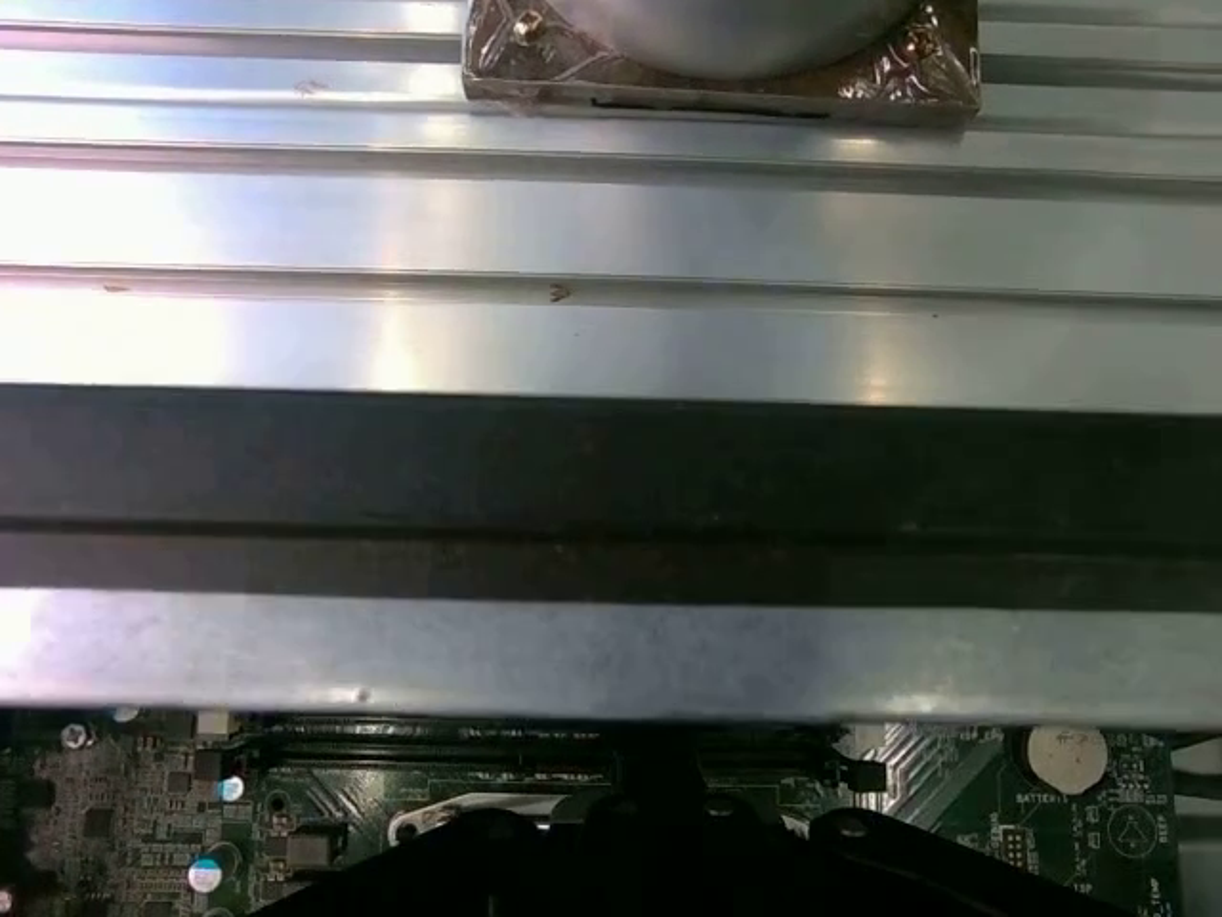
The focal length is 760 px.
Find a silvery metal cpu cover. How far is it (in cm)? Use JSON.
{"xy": [846, 58], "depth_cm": 23.2}
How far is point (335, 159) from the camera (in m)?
0.233
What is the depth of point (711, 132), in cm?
23.6
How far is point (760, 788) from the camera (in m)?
0.185
